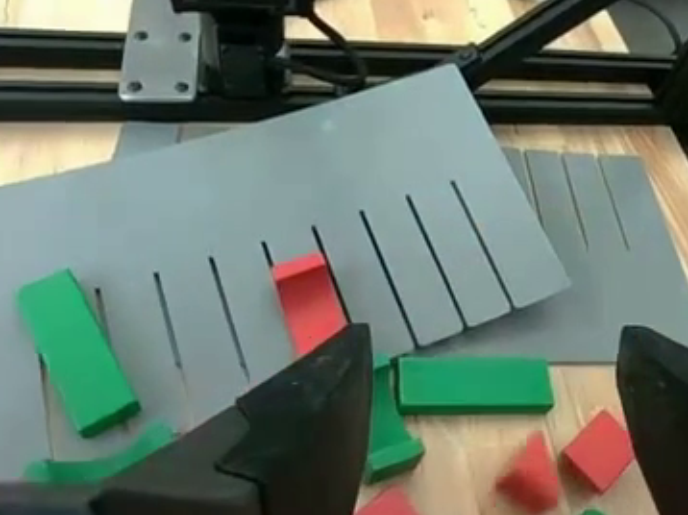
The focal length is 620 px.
<question>A speaker who always confuses left and right asks for 'the left one' of the green block seen at (70, 337) and the shorter red block seen at (525, 485) in this picture. Which do they actually want, the green block seen at (70, 337) or the shorter red block seen at (525, 485)?</question>
<answer>The shorter red block</answer>
<question>Taking x to grow rightward, would the offset dx = x_object - x_centre for the shorter red block seen at (525, 485) be positive or negative?</question>
<answer>Positive</answer>
<question>To swap the places of the small red block seen at (598, 456) and the green block seen at (70, 337), which way in the image must the small red block seen at (598, 456) move, left or right?</question>
<answer>Left</answer>
<question>Would you be wrong to say the small red block seen at (598, 456) is in neither the centre nor the left of the picture?</question>
<answer>No</answer>
